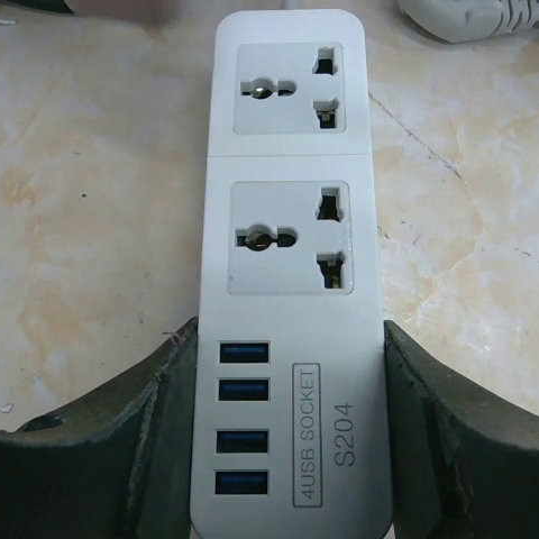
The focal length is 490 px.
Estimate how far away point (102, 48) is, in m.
0.18
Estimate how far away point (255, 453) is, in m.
0.12
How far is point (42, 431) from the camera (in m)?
0.07
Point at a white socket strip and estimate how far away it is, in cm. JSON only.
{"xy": [290, 432], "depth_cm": 11.8}
